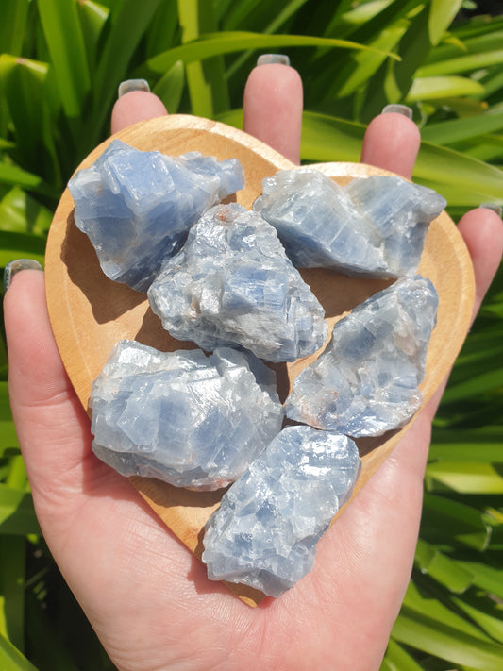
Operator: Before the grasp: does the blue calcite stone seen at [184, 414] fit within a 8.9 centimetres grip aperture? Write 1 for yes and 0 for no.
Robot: 1
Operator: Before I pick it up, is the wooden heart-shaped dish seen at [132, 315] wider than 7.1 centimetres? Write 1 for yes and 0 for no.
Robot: 1
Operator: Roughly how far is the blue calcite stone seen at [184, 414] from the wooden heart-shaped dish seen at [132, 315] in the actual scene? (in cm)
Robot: 3.6 centimetres.
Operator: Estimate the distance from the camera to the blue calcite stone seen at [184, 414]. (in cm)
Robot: 23.2 centimetres.
